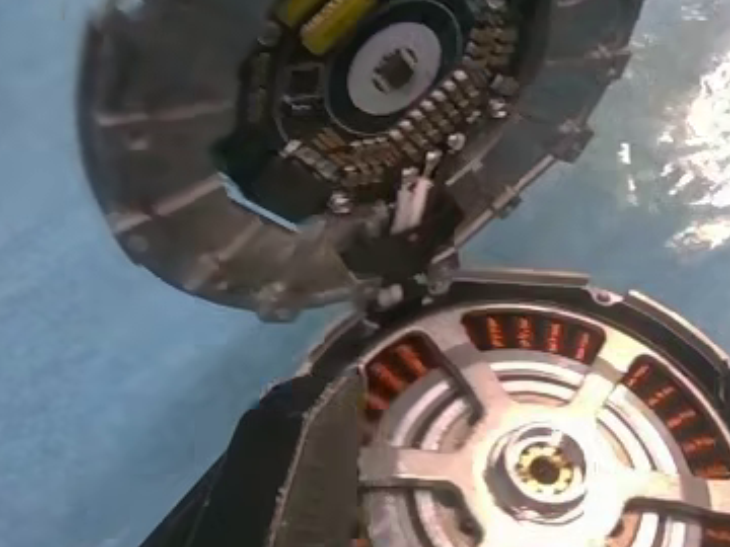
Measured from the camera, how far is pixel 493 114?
0.451 ft

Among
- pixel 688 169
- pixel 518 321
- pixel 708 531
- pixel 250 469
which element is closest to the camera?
pixel 250 469

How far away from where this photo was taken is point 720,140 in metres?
0.253

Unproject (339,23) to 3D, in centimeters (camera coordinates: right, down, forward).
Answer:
(-0.3, -3.4, 11.2)

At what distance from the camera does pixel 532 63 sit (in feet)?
0.434

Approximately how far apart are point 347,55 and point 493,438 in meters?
0.066

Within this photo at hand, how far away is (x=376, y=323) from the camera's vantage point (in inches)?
5.83

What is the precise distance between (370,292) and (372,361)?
0.012m

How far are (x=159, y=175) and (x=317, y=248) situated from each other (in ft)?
0.114

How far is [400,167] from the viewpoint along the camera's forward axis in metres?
0.135

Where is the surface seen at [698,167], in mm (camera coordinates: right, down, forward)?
(106, -34, 245)

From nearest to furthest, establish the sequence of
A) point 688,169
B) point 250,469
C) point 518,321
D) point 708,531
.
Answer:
point 250,469
point 708,531
point 518,321
point 688,169

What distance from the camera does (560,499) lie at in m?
0.126

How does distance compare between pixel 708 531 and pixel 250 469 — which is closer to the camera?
pixel 250 469

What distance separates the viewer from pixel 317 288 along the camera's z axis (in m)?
0.135

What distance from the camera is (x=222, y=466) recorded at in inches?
3.11

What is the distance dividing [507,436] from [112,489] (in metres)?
0.079

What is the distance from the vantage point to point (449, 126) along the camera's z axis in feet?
0.443

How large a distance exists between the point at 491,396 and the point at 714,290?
109mm

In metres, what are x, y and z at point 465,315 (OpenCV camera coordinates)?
(0.019, 0.008, 0.149)

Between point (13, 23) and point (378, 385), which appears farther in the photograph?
point (13, 23)

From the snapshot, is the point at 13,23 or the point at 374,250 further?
the point at 13,23

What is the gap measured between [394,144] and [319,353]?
40 millimetres
